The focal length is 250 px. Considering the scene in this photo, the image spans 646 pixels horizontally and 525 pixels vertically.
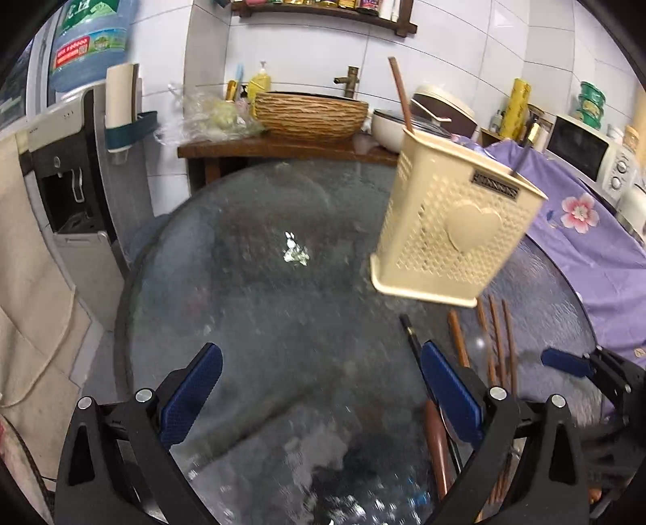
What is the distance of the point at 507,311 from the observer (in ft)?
0.839

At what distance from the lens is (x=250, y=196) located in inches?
14.80

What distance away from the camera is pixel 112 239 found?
527 mm

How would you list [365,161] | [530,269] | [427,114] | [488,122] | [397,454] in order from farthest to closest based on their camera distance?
[488,122] → [427,114] → [365,161] → [530,269] → [397,454]

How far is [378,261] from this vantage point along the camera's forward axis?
0.265 meters

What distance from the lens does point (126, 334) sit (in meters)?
0.170

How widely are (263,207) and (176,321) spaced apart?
219mm

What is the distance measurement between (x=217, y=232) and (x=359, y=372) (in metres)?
0.239

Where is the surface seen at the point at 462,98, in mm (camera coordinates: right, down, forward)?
(695, -865, 860)

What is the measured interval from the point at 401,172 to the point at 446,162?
53mm

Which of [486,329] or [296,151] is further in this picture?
[296,151]

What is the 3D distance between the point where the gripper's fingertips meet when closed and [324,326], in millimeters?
87

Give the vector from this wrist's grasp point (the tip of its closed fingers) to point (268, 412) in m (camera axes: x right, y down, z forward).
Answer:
(-0.038, 0.065, 0.023)

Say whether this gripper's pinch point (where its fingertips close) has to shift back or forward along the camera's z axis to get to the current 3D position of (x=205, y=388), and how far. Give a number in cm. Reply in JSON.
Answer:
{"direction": "back", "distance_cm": 4.3}

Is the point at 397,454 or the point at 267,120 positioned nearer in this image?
the point at 397,454

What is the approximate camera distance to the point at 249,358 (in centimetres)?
18.3

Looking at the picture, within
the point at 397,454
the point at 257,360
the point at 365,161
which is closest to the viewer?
the point at 397,454

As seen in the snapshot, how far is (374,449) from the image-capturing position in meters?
0.140

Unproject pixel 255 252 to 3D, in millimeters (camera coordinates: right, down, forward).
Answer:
(-77, -22, 277)

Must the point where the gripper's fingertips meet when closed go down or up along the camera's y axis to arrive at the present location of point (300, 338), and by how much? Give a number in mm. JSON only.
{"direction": "down", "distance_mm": 22}

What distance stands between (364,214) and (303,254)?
0.148 metres

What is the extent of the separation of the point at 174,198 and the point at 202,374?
871 millimetres

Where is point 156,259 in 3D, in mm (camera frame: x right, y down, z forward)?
(-197, -15, 245)

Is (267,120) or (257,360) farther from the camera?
(267,120)

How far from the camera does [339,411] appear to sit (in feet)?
0.529

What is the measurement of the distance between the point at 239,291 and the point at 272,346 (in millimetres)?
69

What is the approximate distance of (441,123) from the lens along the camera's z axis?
75.4cm
